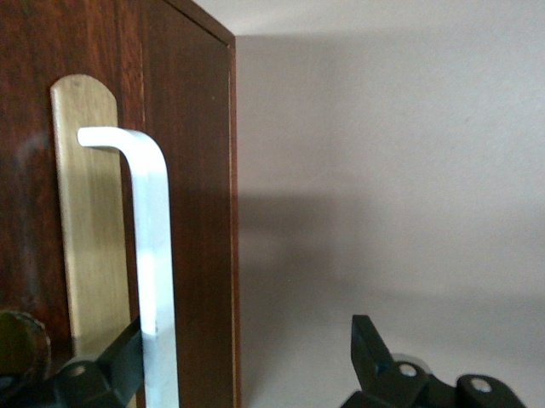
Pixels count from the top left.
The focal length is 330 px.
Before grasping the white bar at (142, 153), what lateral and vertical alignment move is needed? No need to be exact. Left by 4 cm and up by 9 cm.
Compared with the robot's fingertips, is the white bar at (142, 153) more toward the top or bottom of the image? Top.
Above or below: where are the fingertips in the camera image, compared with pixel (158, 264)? Below.
